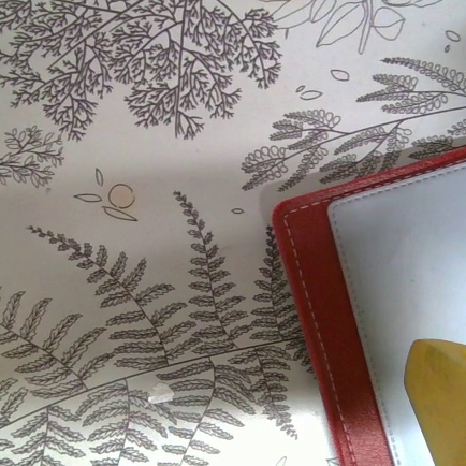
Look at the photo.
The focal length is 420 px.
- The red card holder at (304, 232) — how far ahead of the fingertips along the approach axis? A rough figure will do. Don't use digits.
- thirty-two millimetres
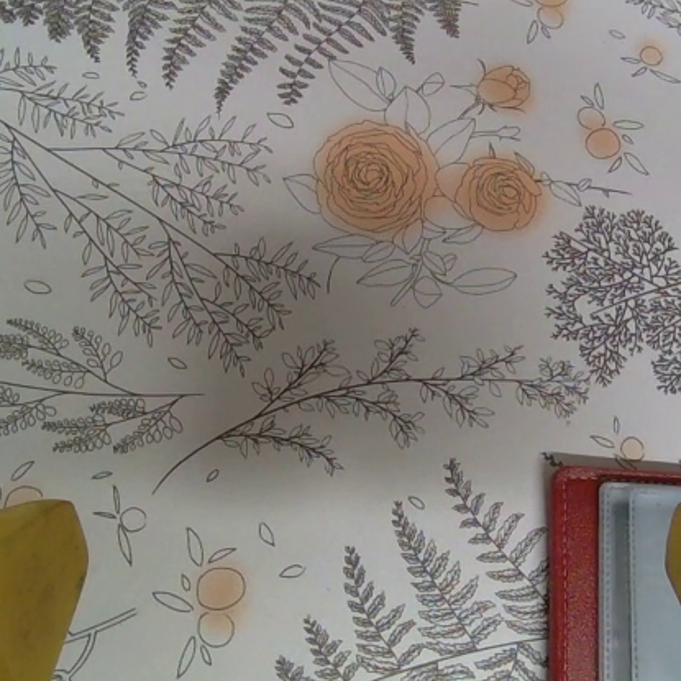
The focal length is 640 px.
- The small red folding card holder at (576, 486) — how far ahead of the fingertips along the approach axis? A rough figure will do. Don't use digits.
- seventy-two millimetres
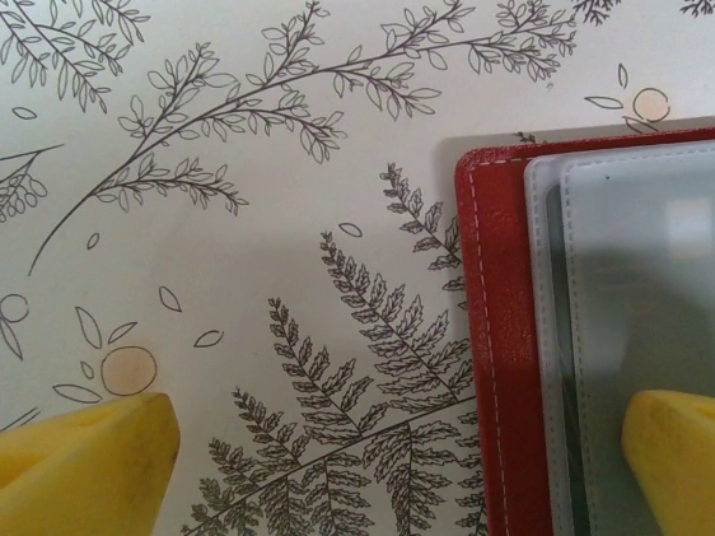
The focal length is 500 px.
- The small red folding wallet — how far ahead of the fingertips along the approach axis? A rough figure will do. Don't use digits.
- nineteen millimetres
